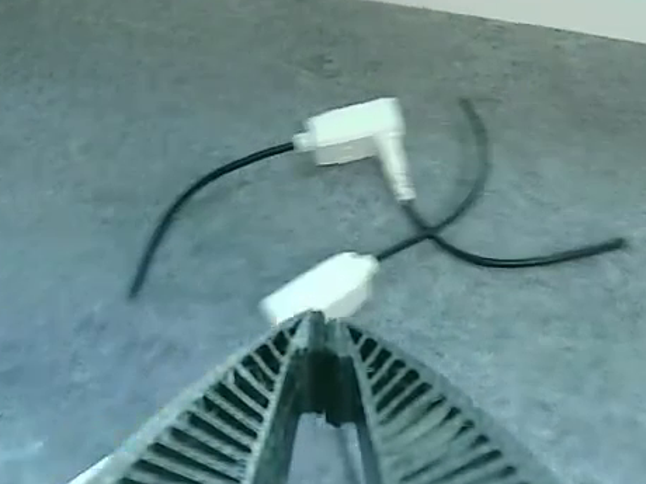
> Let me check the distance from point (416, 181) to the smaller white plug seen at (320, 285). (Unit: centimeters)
9.3 cm
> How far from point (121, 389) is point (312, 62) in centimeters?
22.7 cm
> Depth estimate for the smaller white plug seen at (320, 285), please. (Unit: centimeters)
30.2 cm
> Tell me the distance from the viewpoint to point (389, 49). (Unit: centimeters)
40.8 cm
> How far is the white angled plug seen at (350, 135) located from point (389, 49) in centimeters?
9.5 cm
